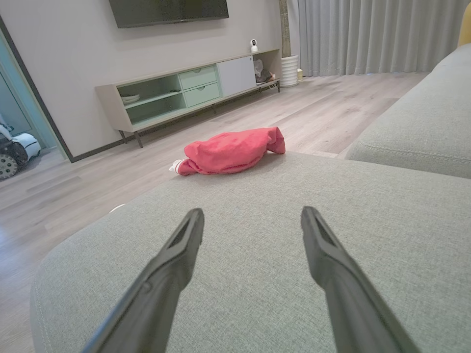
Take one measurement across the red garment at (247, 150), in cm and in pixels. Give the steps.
Real size ≈ 18.9 cm
Endpoints: (188, 158), (284, 146)
Apparent size = √((284 − 188)² + (158 − 146)²) = 97 px
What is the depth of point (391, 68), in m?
3.092
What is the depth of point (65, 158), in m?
2.108
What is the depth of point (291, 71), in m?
3.230
